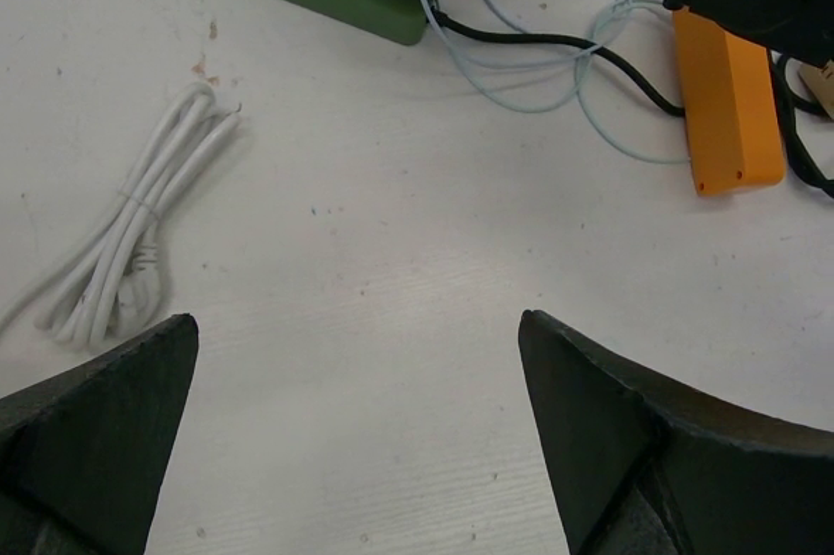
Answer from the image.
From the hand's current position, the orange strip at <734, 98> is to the right.
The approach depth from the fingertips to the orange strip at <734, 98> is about 0.23 m.
